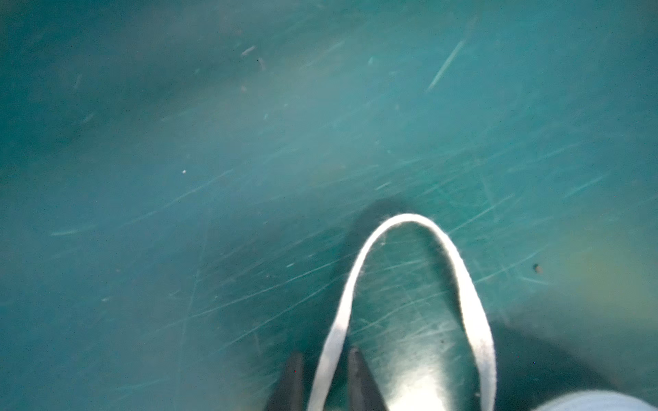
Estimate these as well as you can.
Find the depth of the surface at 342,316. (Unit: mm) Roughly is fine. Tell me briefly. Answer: Looks like 99 mm.
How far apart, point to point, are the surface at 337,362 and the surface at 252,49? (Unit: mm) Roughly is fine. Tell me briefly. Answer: Around 137 mm.
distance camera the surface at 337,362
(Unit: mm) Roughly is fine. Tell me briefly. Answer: Its depth is about 98 mm.
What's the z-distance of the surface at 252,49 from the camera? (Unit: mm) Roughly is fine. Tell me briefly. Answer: Roughly 107 mm from the viewpoint.
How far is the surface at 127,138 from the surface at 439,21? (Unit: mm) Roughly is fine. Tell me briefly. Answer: Roughly 152 mm in a straight line.
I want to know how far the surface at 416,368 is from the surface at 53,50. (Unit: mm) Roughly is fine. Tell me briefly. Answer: Roughly 217 mm in a straight line.
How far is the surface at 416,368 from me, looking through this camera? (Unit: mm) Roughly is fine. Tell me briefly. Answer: I'd say 97 mm.
